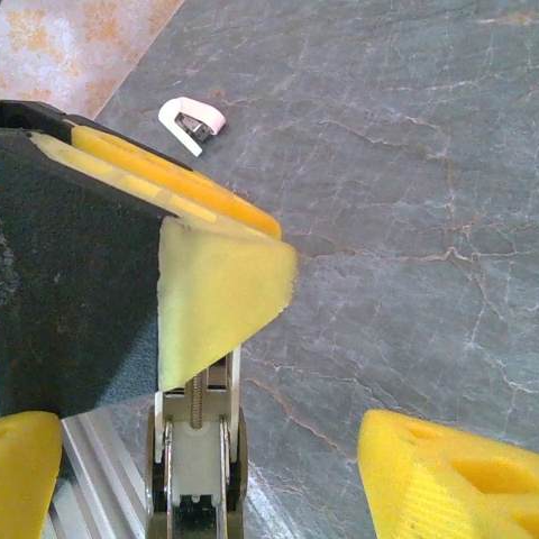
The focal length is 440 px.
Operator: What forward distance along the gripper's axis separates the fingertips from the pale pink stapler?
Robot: ~34.4 cm.
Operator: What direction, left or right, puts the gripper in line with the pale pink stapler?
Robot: Left.
